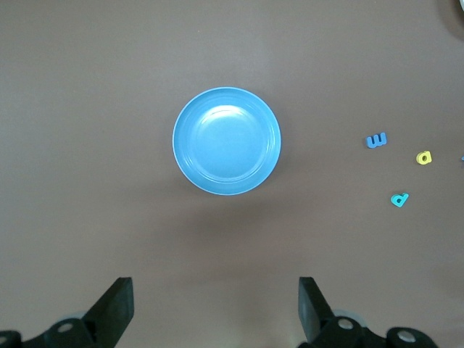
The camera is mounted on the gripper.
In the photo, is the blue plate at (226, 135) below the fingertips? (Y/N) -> N.
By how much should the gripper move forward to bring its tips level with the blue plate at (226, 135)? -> It's 37.5 cm.
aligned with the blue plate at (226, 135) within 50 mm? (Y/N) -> N
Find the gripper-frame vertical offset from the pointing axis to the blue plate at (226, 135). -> Move the gripper 10.7 cm up.
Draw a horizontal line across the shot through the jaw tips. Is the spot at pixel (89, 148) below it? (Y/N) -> N.
